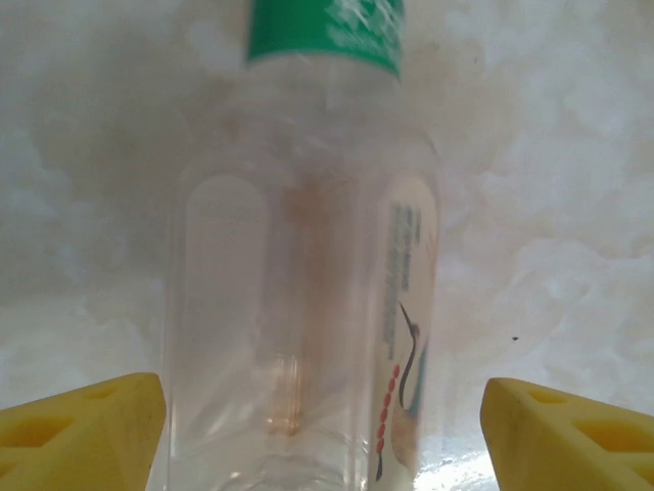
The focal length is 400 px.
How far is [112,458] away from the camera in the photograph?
0.073 m

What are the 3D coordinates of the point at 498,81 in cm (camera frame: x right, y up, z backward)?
(6.4, 6.0, -14.2)

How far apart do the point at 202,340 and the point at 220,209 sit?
46 millimetres

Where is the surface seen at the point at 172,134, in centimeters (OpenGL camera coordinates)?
(-5.1, 3.9, -13.7)

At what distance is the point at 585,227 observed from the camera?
14.6cm

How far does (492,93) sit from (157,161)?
0.393 ft

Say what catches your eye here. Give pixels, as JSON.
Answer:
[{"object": "green label band", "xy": [327, 31]}]

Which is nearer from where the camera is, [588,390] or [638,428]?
[638,428]

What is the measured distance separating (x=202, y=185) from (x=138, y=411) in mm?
79

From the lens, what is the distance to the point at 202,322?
0.462ft

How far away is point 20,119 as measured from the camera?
135mm

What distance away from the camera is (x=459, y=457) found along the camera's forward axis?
14.8 centimetres

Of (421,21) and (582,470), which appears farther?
(421,21)

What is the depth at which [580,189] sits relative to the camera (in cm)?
14.6

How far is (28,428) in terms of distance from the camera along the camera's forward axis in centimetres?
7.1

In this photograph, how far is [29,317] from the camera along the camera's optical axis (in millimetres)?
138

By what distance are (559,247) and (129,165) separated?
0.512ft
